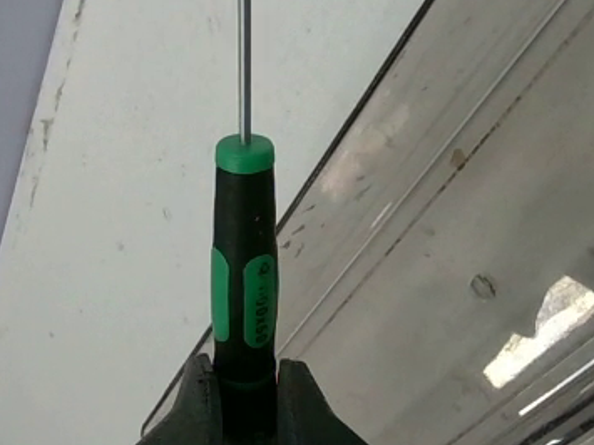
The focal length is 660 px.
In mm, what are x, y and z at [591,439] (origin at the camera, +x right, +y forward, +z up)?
(82, 183, -60)

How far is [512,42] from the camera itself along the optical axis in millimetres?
184

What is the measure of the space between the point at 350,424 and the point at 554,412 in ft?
0.25

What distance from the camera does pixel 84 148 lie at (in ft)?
1.09

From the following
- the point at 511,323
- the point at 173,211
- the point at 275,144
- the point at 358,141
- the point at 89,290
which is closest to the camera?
the point at 511,323

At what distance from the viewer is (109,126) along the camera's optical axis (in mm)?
315

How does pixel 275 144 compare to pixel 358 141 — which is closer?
pixel 358 141

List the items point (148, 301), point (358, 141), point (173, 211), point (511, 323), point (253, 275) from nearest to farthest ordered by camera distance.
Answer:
point (253, 275) < point (511, 323) < point (358, 141) < point (173, 211) < point (148, 301)

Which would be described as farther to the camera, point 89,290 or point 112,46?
point 89,290

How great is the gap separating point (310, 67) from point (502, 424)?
0.433 ft

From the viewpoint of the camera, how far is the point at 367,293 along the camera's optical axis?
226 mm

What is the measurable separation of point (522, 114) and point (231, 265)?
10.4cm

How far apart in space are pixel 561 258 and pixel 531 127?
3.6 centimetres

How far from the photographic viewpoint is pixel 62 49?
33.1 cm

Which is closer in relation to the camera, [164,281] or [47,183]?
[164,281]

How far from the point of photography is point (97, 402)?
36.2cm

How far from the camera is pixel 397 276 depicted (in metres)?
0.22

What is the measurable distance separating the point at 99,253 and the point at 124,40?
4.25 inches

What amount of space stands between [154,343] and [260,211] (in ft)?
0.72

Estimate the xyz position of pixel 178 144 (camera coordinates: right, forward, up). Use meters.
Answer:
(-0.051, 0.283, 0.033)

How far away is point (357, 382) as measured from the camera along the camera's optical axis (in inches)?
9.19

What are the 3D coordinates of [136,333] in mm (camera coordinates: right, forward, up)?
(-81, 325, -56)

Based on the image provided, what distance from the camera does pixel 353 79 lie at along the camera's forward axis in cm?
22.0
